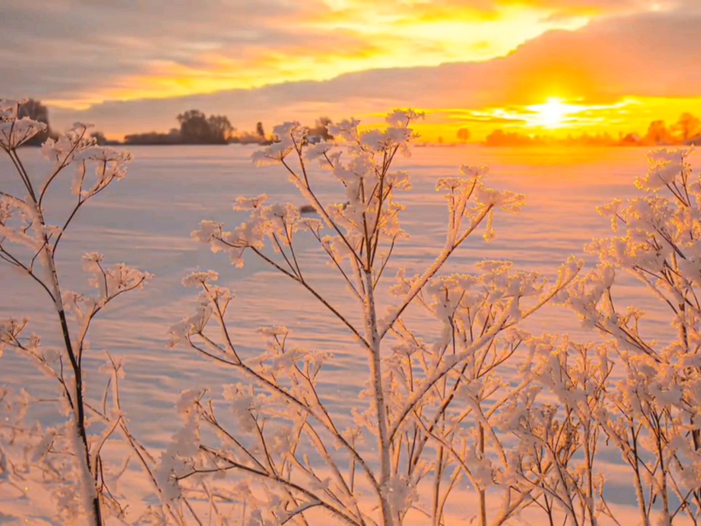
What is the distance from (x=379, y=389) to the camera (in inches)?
98.4

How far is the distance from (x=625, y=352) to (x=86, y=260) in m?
2.86

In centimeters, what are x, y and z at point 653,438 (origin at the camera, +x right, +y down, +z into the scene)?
(164, 95, 330)

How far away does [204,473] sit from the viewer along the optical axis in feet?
8.88

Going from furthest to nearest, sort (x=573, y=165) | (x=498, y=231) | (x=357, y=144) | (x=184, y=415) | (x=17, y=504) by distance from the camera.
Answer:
(x=573, y=165) > (x=498, y=231) > (x=17, y=504) > (x=184, y=415) > (x=357, y=144)

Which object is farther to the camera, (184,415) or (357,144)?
(184,415)

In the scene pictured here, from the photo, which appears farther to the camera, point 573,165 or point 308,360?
point 573,165

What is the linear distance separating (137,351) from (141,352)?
12 centimetres

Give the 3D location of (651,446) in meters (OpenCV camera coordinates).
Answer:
(1.67, 1.02, 3.38)

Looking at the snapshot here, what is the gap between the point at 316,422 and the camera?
785 centimetres

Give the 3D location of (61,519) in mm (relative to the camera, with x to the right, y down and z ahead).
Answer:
(-1711, 1522, 3544)

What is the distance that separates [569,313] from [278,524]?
10812mm

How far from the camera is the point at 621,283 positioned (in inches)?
567

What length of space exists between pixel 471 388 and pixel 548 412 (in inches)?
20.0

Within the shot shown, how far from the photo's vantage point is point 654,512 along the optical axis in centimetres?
610

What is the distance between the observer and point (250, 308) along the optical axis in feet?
44.9

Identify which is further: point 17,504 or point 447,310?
point 17,504

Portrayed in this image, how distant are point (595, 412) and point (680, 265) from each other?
847 millimetres

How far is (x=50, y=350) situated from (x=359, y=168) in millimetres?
1955

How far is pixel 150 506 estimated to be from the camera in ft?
11.4

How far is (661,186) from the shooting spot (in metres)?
3.02

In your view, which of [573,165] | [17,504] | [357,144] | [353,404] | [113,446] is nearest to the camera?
[357,144]

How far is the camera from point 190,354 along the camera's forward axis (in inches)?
419
